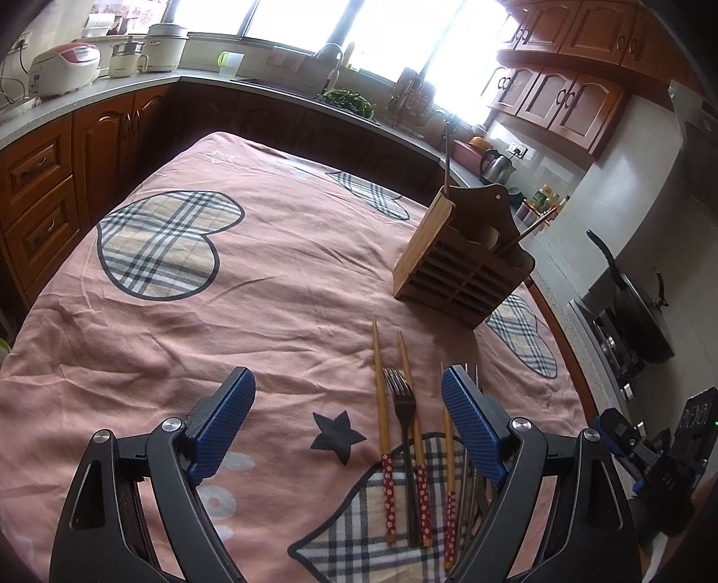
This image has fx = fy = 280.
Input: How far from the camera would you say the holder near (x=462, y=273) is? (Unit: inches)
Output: 12.5 in
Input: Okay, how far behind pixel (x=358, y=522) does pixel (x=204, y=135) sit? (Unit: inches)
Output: 38.0 in
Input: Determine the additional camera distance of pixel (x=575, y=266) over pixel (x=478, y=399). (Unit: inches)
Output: 25.9 in
